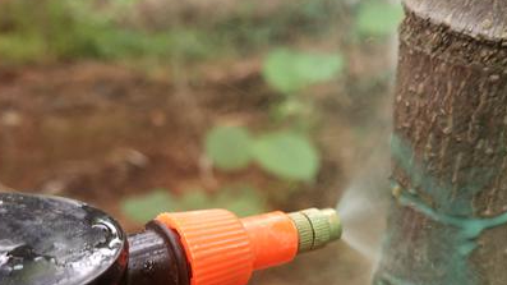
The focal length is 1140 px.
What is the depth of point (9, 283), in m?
0.29
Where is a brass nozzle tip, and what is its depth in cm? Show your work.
Location: (316, 228)
Endpoints: (298, 233), (340, 221)
Size in the image = √((340 - 298)² + (233 - 221)²) = 44 px
Real size ≈ 1.4 cm
Depth = focal length × real size / size in the image = 1140 × 1.4 / 44 = 36.3 cm
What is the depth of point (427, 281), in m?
0.41
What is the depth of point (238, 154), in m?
0.90
